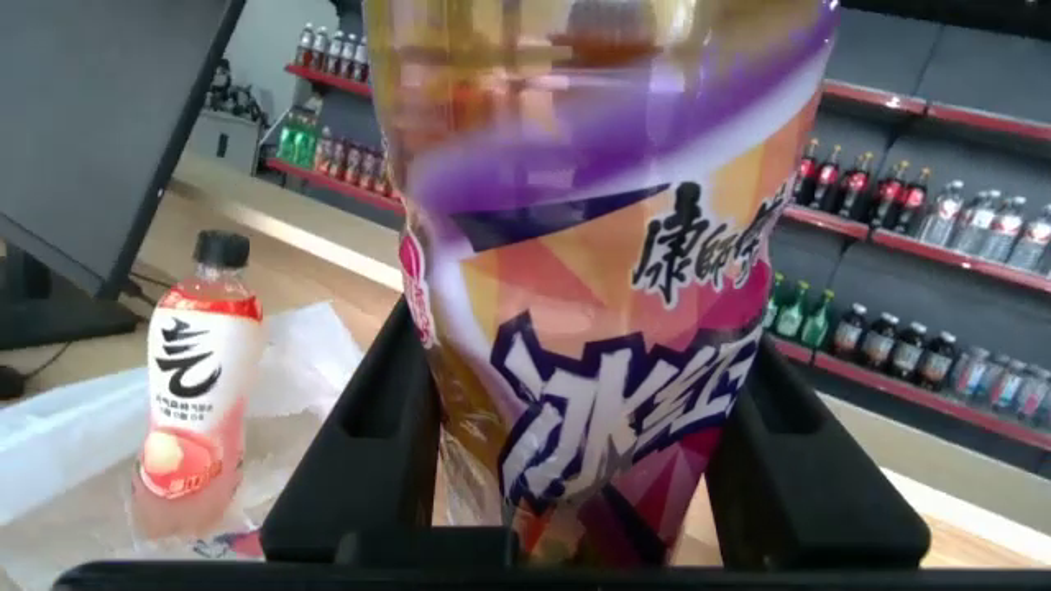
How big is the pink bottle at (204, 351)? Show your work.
Real size: about 20.0 cm
Endpoints: (186, 533), (216, 232)
Apparent size = sqrt((216 - 186)^2 + (533 - 232)^2) = 302 px
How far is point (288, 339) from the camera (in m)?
0.408
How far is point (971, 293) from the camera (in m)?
1.598
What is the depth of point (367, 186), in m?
1.987
